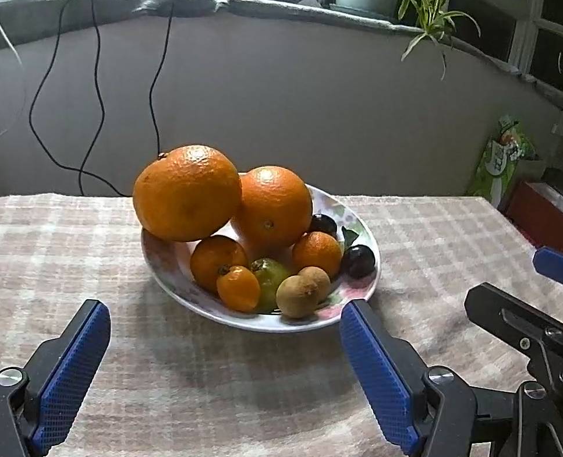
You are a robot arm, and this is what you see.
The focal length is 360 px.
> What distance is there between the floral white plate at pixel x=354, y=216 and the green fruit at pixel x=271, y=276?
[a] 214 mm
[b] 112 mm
b
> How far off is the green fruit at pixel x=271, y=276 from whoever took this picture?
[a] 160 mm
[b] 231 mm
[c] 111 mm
b
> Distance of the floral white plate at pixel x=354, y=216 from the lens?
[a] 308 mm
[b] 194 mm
a
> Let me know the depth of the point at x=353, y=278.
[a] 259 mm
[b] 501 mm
a
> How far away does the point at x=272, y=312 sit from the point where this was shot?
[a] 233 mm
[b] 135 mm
a
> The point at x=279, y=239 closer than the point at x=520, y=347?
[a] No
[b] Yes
a
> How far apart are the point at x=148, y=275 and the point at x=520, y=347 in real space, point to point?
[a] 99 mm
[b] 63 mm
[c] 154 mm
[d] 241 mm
d
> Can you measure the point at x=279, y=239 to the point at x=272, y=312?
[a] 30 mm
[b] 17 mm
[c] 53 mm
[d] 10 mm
c
